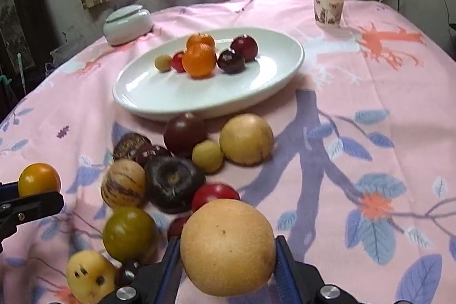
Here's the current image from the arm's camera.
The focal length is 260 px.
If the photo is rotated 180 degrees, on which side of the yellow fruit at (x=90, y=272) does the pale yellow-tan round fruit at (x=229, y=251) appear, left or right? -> Left.
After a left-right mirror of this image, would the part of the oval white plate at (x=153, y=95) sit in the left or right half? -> Right.
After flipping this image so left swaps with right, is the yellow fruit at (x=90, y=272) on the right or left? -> Right.
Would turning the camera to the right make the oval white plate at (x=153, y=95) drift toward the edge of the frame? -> Yes.
